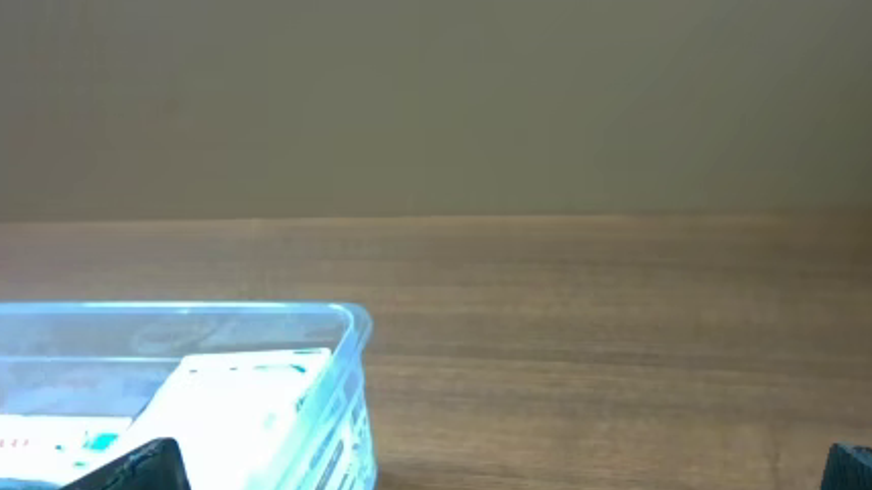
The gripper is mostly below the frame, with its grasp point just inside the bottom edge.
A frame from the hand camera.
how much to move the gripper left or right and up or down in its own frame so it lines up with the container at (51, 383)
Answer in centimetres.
26.9 cm left, then 16.1 cm down
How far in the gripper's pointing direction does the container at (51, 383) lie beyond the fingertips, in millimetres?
228 mm
